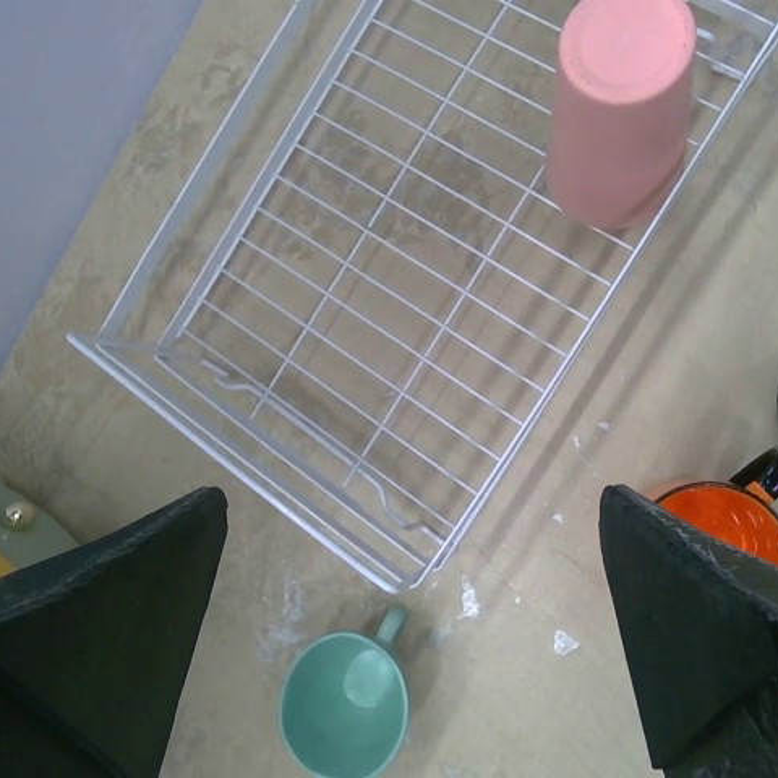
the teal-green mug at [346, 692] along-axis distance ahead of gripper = 7 centimeters.
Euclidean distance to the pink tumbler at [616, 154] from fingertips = 25 centimeters.
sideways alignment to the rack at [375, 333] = 4 centimeters left.
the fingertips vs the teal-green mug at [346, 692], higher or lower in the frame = Higher.
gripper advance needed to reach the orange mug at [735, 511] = 10 centimeters.
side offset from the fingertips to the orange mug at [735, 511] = 17 centimeters right.
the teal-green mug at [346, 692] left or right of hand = Left.
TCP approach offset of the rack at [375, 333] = 28 centimeters.
